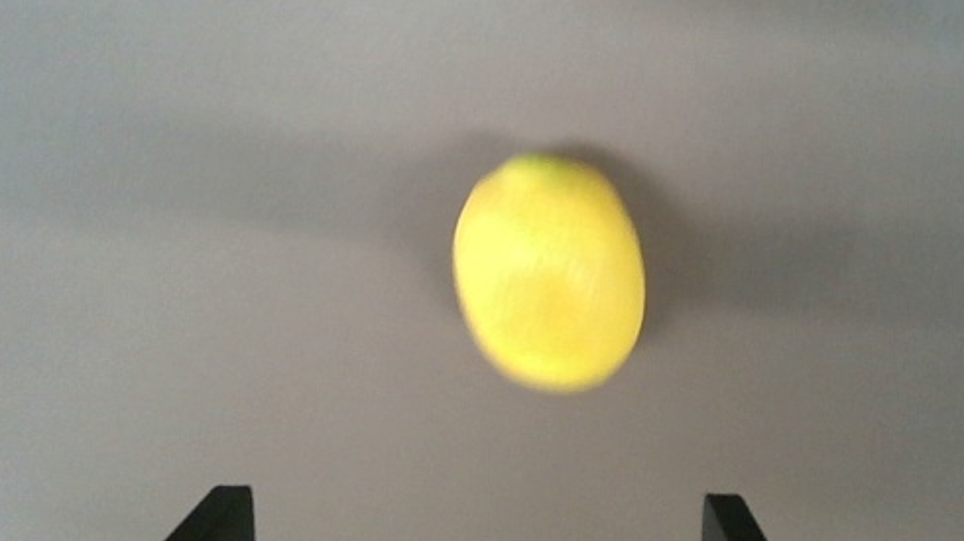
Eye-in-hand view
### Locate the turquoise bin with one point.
Not in this picture

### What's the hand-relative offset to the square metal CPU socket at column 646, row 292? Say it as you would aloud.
Not in view

### Does the lemon at column 547, row 270 lie left or right of the jaws?
Right

